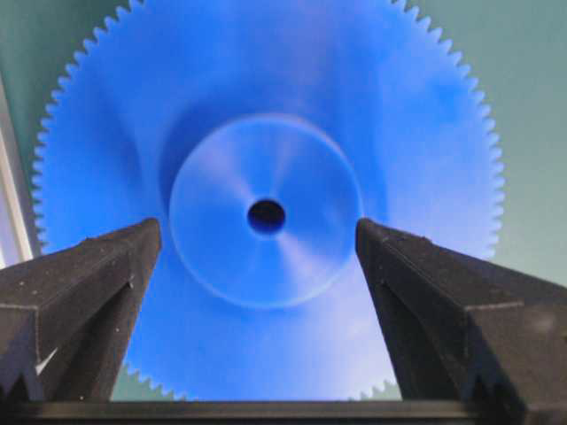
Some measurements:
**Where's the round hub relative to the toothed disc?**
The round hub sits on top of the toothed disc, in its middle.

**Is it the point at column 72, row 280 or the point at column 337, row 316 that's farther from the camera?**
the point at column 337, row 316

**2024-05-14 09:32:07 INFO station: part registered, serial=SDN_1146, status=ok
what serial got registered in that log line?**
SDN_1146

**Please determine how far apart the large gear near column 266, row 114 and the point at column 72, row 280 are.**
3.1 inches

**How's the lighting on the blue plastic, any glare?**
Bright, with shiny streaks of glare

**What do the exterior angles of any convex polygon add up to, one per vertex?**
They always add up to 360 degrees.

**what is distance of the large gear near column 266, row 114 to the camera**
6.5 inches

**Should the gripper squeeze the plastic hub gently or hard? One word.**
Gently

